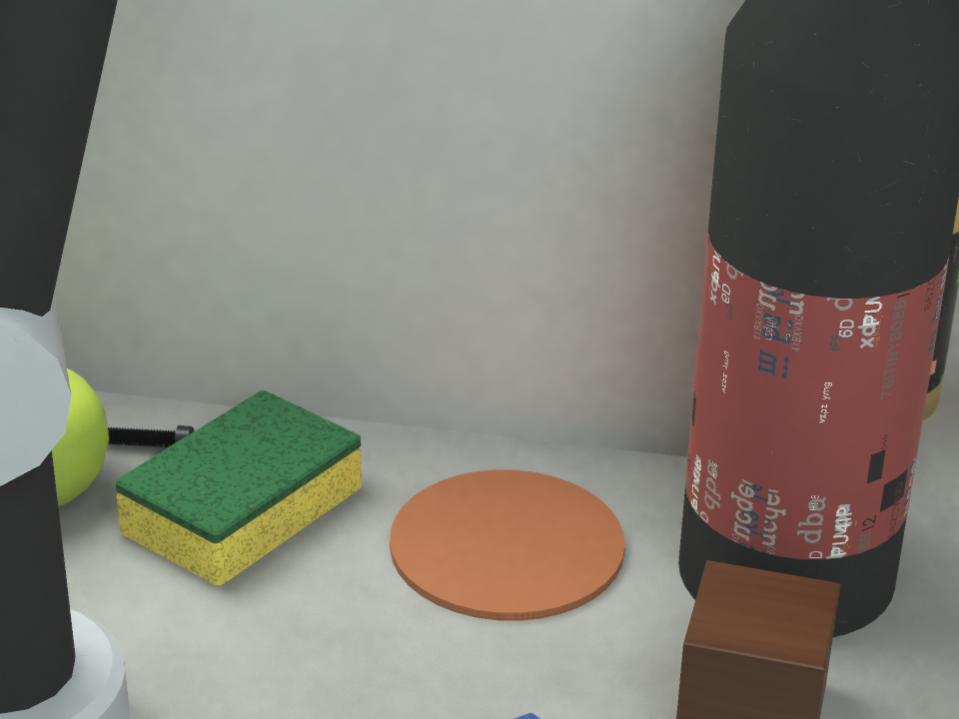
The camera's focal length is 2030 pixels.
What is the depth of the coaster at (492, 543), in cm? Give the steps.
True size ≈ 9.6 cm
Endpoints: (390, 538), (623, 551)
Size in pixels = √((623 − 390)² + (551 − 538)²) = 233 px
Depth = focal length × true size ÷ size in pixels = 2030 × 9.6 ÷ 233 = 83.6 cm
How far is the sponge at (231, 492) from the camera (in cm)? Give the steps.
True size ≈ 9.6 cm
Endpoints: (146, 546), (339, 425)
Size in pixels = √((339 − 146)² + (546 − 425)²) = 228 px
Depth = focal length × true size ÷ size in pixels = 2030 × 9.6 ÷ 228 = 85.5 cm
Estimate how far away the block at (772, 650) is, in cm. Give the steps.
True size ≈ 5.1 cm
Endpoints: (685, 638), (829, 659)
Size in pixels = √((829 − 685)² + (659 − 638)²) = 146 px
Depth = focal length × true size ÷ size in pixels = 2030 × 5.1 ÷ 146 = 70.9 cm
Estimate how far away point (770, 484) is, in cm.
75.7
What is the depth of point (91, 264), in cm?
89.6
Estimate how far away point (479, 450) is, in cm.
89.8
